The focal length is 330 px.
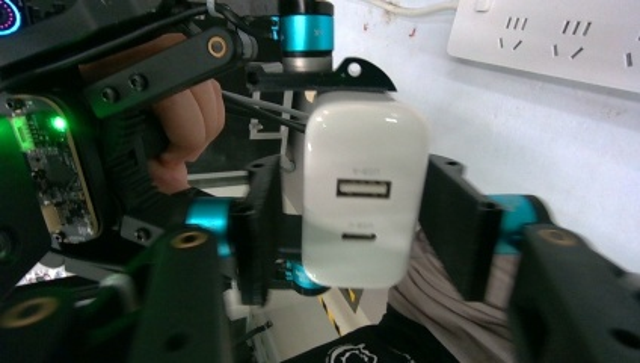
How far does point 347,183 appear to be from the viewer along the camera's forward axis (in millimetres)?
89

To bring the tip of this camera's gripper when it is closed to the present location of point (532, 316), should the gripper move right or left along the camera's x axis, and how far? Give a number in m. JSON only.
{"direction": "right", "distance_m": 0.037}

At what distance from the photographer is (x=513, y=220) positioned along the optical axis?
0.086 metres

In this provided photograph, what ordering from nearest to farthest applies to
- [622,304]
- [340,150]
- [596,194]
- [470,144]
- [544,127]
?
[622,304]
[340,150]
[596,194]
[544,127]
[470,144]

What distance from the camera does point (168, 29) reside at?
0.104 m

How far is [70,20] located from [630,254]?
321 millimetres

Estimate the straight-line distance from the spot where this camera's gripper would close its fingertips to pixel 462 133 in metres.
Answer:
0.249

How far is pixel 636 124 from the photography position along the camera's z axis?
0.688 ft

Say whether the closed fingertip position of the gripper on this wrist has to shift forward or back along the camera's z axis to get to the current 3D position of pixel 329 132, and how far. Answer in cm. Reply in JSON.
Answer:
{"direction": "back", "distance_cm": 2.7}

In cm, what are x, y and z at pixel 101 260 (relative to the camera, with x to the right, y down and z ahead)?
(-6.9, 2.5, 10.4)

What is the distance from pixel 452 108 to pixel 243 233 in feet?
0.971

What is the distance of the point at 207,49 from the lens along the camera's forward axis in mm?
101

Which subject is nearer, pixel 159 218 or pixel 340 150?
pixel 340 150

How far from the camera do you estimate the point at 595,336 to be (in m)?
0.050

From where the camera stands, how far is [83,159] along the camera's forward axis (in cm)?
10.7

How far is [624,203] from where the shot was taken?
21.8cm

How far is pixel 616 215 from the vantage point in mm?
223

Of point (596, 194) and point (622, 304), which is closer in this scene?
point (622, 304)

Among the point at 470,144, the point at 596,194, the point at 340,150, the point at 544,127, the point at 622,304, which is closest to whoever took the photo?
the point at 622,304

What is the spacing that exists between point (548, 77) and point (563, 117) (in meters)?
0.032

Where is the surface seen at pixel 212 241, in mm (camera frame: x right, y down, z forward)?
(-23, 13, 70)

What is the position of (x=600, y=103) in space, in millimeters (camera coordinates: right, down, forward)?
(194, -54, 224)

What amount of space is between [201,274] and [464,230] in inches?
2.68

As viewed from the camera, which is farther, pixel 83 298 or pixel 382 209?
pixel 382 209

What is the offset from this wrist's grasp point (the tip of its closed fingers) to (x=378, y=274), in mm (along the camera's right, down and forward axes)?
(9, 19, -15)

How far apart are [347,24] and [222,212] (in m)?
0.455
